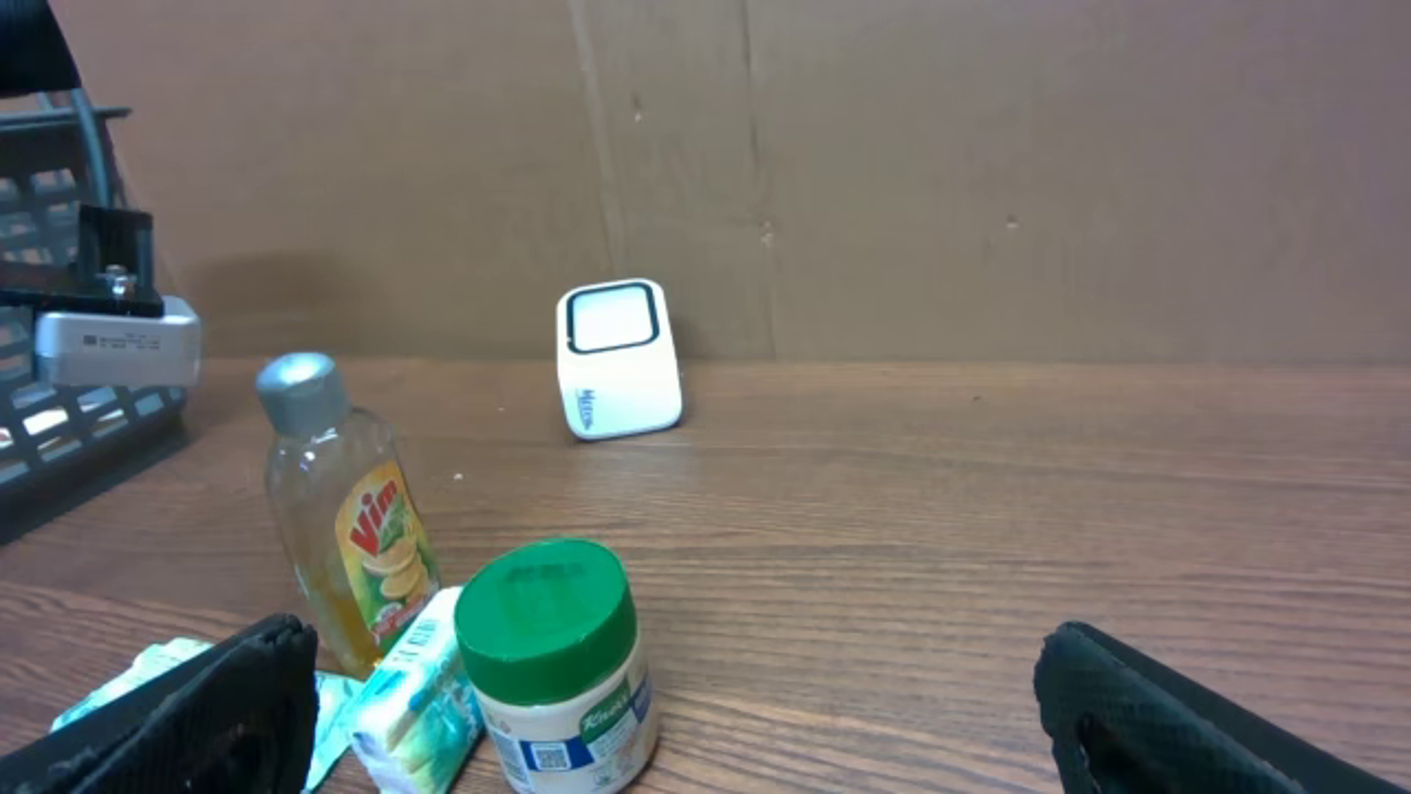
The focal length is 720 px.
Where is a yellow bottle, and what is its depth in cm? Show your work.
Location: (336, 484)
Opposite edges: (281, 530), (406, 489)
Size in the image = sqrt((406 - 281)^2 + (530 - 489)^2) = 132 px
Physical size ≈ 5.7 cm
Depth = focal length * physical size / size in the image = 720 * 5.7 / 132 = 31.1 cm
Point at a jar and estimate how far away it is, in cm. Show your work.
Location: (545, 614)
Opposite edges: (474, 690), (642, 652)
Size in the image = sqrt((642 - 474)^2 + (690 - 652)^2) = 172 px
Physical size ≈ 6.2 cm
Depth = focal length * physical size / size in the image = 720 * 6.2 / 172 = 26.0 cm
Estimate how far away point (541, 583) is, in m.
0.276
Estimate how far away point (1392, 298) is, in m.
0.491
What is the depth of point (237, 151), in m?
0.751
